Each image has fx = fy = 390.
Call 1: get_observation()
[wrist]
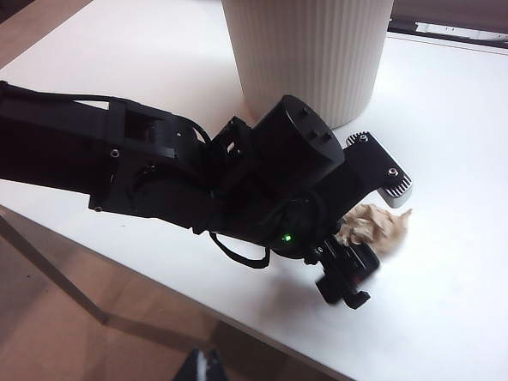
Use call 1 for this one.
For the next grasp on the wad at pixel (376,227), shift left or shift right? Right
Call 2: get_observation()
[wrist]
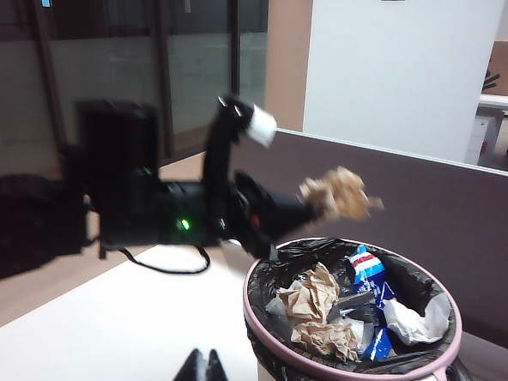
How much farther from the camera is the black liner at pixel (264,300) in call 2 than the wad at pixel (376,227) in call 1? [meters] 0.085 m
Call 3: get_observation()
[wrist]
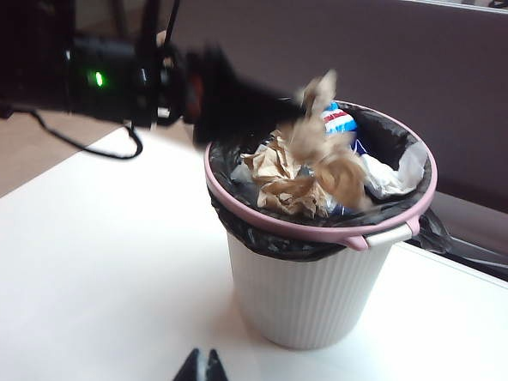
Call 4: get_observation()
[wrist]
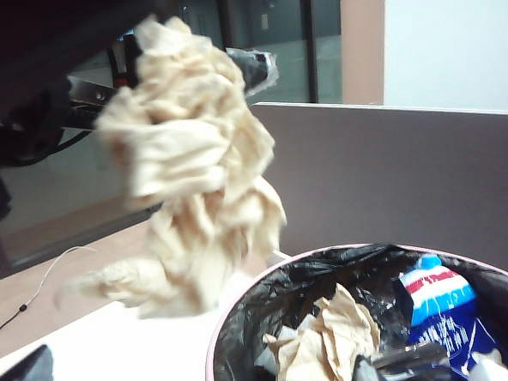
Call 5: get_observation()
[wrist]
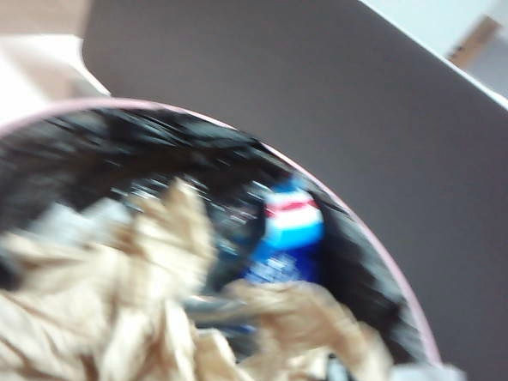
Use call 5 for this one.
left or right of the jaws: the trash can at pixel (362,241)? Right
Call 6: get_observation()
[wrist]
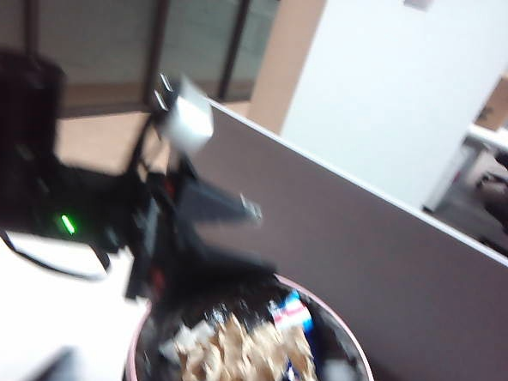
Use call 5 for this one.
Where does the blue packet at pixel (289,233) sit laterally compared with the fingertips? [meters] 0.035 m right
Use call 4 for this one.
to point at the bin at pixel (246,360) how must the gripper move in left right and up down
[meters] 0.012 m right, 0.160 m down
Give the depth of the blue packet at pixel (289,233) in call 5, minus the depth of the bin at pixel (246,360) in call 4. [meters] -0.061 m
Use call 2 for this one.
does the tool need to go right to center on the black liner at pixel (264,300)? Yes
